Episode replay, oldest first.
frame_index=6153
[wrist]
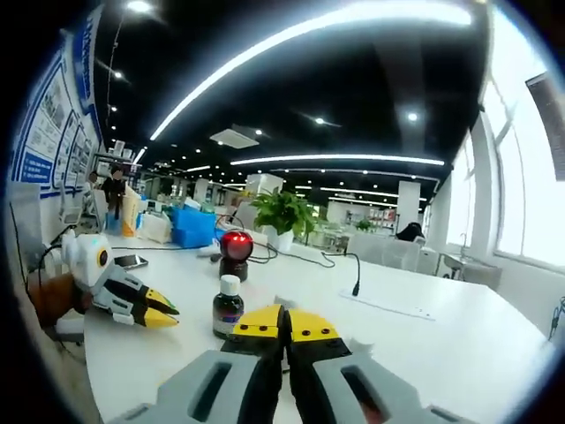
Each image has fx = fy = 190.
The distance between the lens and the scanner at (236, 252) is 1.5 ft.
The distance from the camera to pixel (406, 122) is 7.9 ft.
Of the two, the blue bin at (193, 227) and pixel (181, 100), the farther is pixel (181, 100).
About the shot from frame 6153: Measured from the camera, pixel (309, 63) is 5.9 ft away.
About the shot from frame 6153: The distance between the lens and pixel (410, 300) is 1.5 ft.
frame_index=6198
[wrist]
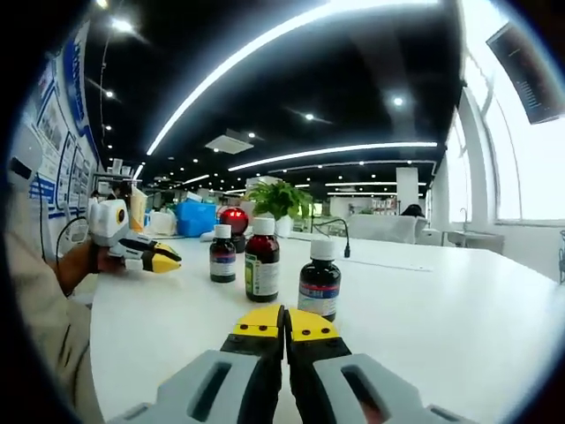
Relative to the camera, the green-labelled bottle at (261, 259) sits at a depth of 0.8 ft.
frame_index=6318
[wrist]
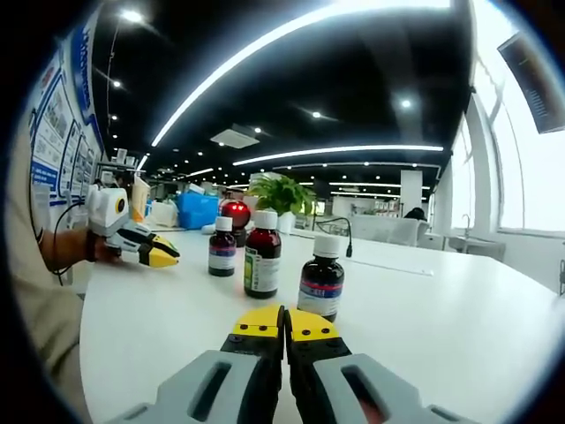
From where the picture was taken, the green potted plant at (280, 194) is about 3.2 ft away.
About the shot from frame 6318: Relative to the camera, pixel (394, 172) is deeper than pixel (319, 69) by 9.4 ft.
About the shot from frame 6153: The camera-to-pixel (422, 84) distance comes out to 4.9 ft.
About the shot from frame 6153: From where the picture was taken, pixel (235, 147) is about 15.6 ft away.
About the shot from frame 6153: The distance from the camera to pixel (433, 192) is 15.2 ft.
